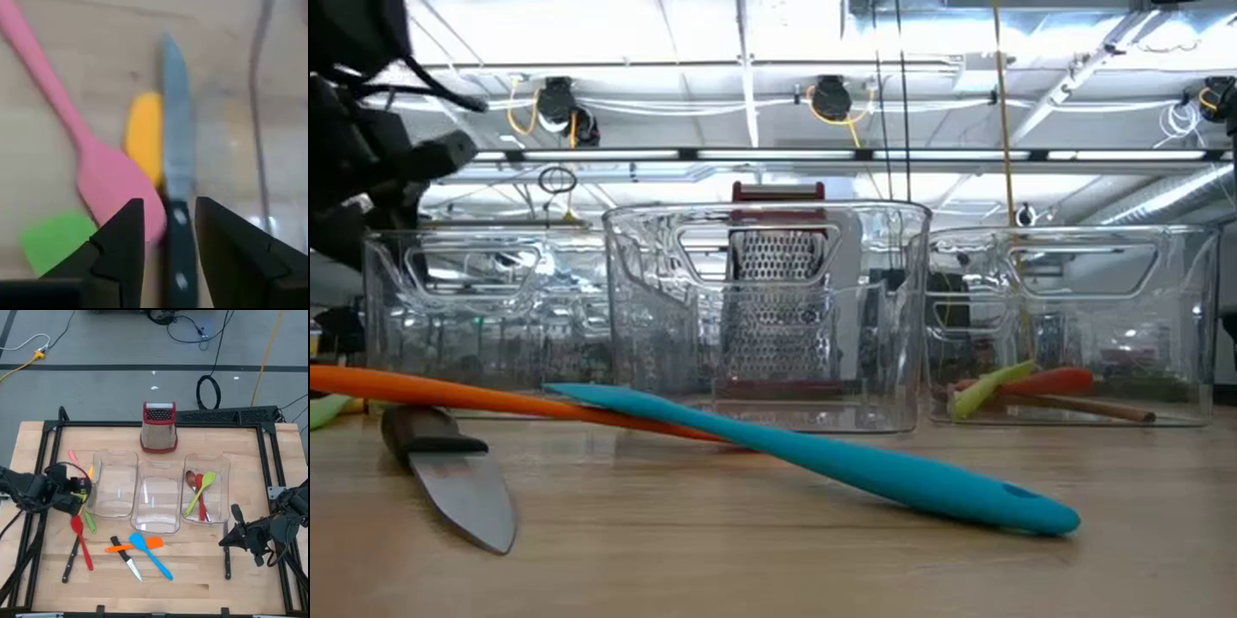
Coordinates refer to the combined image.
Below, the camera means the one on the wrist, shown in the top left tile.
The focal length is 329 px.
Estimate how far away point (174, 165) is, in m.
0.218
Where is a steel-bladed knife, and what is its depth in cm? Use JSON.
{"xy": [175, 117], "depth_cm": 23.3}
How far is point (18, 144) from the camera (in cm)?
20.5
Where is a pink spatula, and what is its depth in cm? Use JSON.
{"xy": [83, 139], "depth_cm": 21.1}
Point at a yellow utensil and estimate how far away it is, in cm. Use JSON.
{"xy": [142, 132], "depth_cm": 22.3}
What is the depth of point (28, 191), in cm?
19.7
